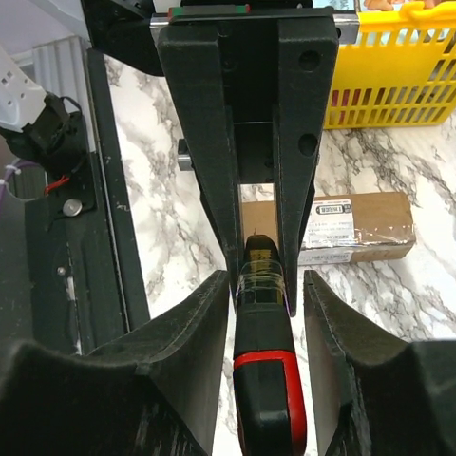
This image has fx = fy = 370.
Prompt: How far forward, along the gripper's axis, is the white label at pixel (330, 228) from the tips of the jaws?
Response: 22.3 centimetres

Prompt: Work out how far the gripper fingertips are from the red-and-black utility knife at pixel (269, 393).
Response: 6.2 centimetres

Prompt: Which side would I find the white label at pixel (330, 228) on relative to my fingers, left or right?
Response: right

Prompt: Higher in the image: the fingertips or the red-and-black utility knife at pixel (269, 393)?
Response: the fingertips

